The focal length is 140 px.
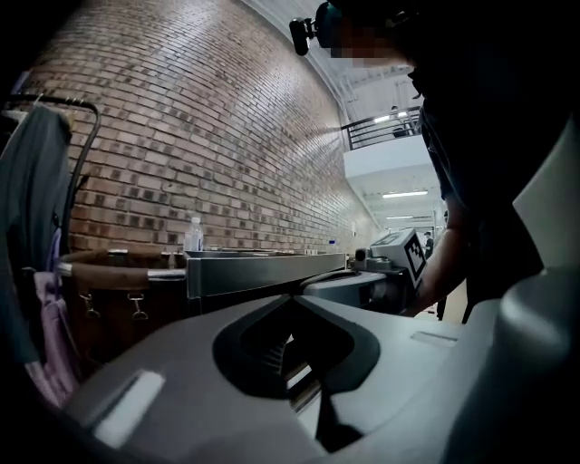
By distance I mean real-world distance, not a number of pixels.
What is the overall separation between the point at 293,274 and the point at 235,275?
19.3 centimetres

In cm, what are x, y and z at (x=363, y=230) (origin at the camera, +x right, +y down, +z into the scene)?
(212.6, 0.7, 362.8)

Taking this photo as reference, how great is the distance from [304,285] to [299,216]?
115.3cm

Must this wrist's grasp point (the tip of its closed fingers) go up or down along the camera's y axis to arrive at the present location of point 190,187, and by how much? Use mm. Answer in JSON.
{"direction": "up", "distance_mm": 272}

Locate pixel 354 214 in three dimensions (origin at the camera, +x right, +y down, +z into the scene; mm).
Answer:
(1489, -367, 2930)

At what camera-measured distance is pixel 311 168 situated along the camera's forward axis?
150.7 cm

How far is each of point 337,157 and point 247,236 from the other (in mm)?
2285

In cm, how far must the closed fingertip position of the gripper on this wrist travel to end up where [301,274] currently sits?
35.5

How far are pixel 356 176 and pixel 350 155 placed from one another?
1.579 ft

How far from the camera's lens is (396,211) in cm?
382.6

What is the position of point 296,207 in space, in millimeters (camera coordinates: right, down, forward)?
(69, -217, 1253)

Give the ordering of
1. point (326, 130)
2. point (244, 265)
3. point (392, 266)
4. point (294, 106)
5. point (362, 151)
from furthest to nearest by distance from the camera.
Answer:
point (362, 151)
point (326, 130)
point (294, 106)
point (244, 265)
point (392, 266)

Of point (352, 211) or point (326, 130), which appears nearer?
point (326, 130)

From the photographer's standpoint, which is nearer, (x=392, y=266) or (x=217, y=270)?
(x=392, y=266)

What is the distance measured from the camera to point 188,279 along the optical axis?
0.704 feet

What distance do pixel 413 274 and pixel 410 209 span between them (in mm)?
5182

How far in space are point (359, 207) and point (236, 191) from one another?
3386 millimetres

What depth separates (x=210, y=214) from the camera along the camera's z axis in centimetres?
67.1

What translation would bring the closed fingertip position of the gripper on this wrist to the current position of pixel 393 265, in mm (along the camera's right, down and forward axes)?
(134, -6, 48)

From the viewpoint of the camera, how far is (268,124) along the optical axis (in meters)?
1.003

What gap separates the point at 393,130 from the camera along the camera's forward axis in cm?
206.8

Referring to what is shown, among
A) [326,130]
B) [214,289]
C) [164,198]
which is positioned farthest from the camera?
[326,130]

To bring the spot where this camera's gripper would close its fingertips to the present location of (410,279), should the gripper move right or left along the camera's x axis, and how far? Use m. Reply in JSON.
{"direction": "right", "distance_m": 0.153}

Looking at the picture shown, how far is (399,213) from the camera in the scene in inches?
149.77

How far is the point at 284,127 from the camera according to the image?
3.794ft

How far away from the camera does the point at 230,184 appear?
762 mm

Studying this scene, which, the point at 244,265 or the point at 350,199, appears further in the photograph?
the point at 350,199
